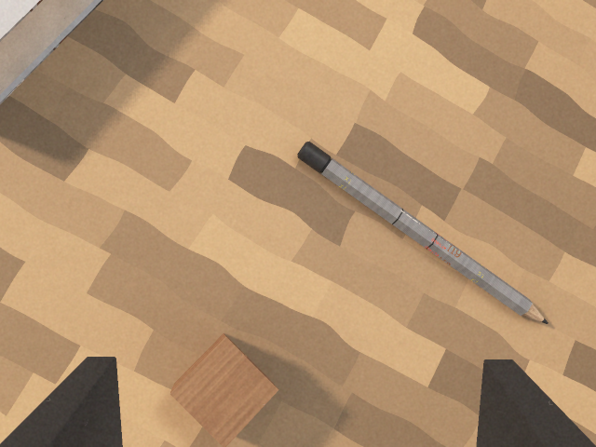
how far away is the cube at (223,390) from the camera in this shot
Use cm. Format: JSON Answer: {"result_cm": 17.0}
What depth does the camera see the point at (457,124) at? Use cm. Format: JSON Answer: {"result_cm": 22.4}
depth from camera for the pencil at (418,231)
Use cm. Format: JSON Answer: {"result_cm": 20.6}
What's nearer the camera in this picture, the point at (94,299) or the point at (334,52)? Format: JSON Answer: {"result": "point at (94,299)"}
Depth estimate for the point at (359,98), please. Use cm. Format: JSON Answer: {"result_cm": 21.8}
